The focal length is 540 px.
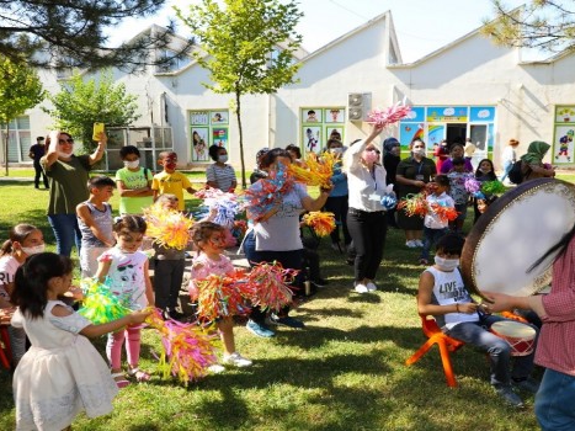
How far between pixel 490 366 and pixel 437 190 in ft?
13.7

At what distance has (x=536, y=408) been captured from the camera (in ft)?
8.22

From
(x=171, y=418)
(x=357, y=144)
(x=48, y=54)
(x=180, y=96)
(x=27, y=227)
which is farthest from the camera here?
(x=180, y=96)

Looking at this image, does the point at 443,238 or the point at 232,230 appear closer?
the point at 443,238

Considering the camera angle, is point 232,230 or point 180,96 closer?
point 232,230

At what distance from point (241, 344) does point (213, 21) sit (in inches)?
486

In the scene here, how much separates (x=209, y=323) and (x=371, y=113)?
8.28ft

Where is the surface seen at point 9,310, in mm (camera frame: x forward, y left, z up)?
(4089, 2055, -706)

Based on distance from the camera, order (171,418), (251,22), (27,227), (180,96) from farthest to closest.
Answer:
(180,96) → (251,22) → (27,227) → (171,418)

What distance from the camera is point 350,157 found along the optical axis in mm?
6161

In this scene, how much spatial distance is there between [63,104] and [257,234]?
77.1 feet

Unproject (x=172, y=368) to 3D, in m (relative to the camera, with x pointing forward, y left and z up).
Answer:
(4.11, 0.86, -1.15)

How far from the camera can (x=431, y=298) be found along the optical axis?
4.22 meters

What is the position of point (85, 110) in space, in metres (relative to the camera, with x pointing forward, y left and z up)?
(25.42, 9.32, 4.87)

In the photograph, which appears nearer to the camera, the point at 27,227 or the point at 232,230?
the point at 27,227

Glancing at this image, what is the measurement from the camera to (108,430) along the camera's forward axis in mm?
3602

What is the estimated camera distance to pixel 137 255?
14.3ft

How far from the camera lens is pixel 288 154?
17.8 ft

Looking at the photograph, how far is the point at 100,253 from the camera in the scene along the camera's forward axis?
5489 mm

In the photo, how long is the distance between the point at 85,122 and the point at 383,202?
22404 mm

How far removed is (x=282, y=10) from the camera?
49.7 ft

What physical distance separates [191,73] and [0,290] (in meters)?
22.3

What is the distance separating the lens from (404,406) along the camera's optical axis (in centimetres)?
382
